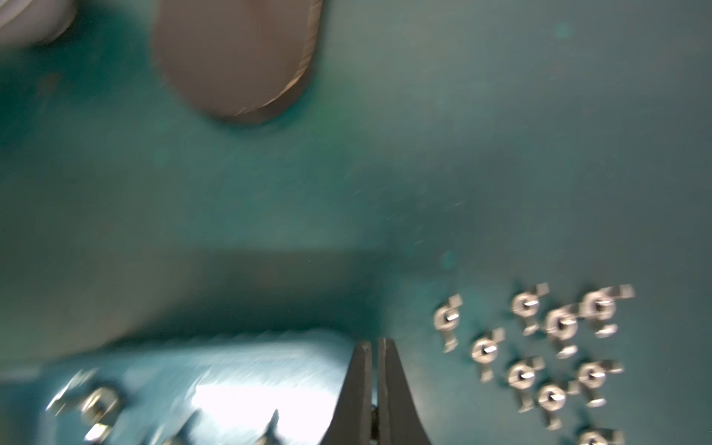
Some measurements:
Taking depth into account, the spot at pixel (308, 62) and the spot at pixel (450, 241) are 17.9 centimetres apart.
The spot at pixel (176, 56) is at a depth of 19.9 centimetres.
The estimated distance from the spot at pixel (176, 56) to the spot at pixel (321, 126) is 12.5 centimetres.
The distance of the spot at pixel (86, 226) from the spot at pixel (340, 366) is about 22.2 centimetres.
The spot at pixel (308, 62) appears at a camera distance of 20.3 centimetres.
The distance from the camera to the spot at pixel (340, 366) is 18.6 centimetres.
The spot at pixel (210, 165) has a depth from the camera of 20.6 centimetres.
